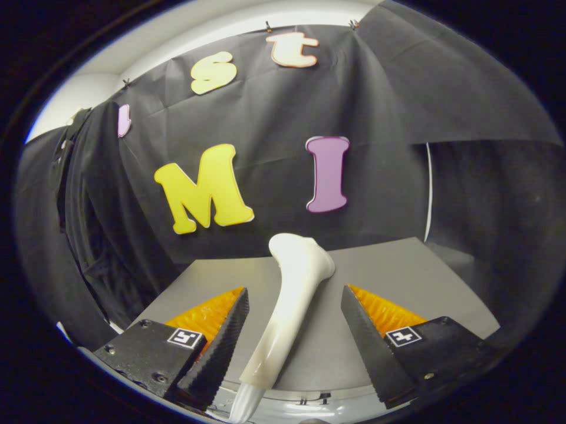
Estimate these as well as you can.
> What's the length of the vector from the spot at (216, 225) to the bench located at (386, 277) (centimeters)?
64.9
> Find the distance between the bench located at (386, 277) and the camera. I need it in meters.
0.222
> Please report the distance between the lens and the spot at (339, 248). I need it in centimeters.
73.5
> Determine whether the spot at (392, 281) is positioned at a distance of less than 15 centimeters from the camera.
nope
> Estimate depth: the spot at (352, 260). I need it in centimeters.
28.9
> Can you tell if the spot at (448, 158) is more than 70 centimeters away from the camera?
nope
